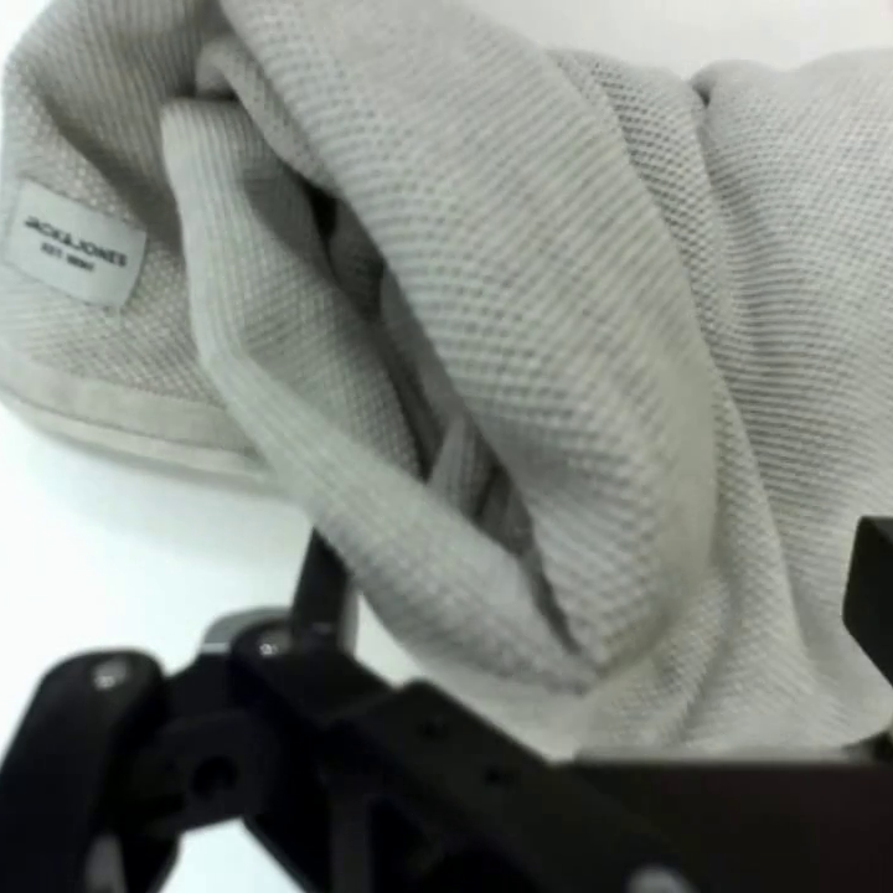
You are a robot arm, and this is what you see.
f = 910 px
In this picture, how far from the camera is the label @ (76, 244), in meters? Roughly 0.199 meters.
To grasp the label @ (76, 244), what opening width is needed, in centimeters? Looks like 1.9 centimeters.
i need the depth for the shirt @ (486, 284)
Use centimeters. 13.5 centimeters, roughly.
